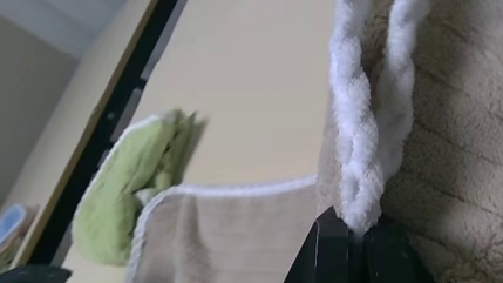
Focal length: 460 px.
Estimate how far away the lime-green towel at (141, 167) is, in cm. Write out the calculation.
Physical span ≈ 17.8 cm
Edges: (87, 258), (176, 110)
Apparent span = √((176 − 87)² + (258 − 110)²) = 173 px
Distance = focal length × physical span / apparent span = 460 × 17.8 / 173 = 47.3 cm
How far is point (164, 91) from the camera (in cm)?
69.7
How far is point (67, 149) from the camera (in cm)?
112.4
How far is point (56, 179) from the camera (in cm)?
104.1
